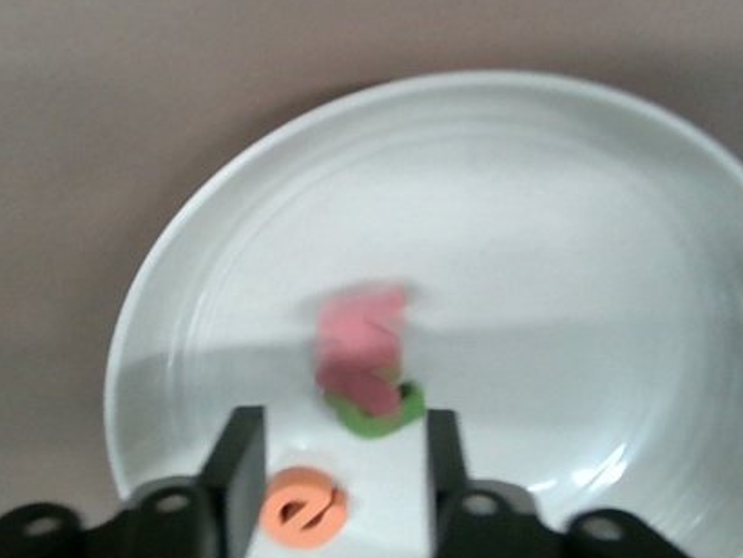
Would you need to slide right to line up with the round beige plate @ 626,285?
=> Yes
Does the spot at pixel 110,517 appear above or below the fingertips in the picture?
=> Below
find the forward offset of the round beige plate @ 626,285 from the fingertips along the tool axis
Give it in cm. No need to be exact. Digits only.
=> 4
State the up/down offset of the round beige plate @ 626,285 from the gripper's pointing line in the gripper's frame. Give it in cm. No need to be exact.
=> 3 up
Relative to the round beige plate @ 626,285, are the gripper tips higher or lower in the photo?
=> Lower
